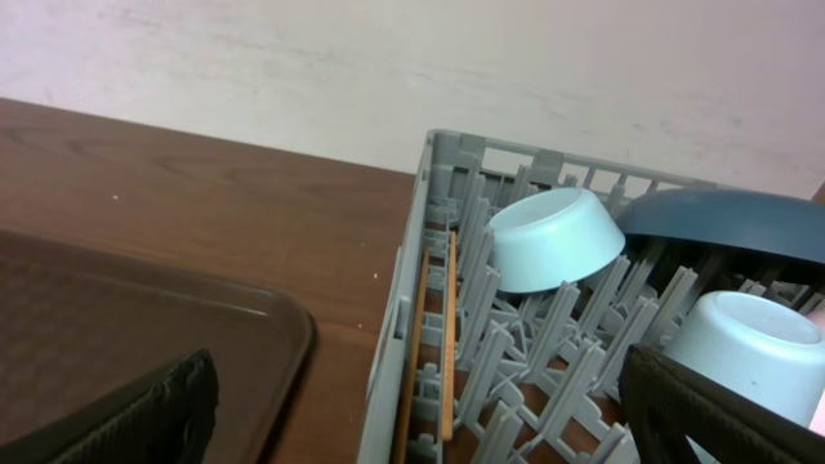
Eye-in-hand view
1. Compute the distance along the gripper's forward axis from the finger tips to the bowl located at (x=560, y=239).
Roughly 8.3 inches.
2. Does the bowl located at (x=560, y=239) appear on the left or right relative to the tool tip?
Right.
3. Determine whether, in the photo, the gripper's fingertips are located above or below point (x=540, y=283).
Below.
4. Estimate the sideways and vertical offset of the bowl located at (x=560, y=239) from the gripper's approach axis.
Right by 4.4 inches and down by 2.6 inches.
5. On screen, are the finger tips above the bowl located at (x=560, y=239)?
No.
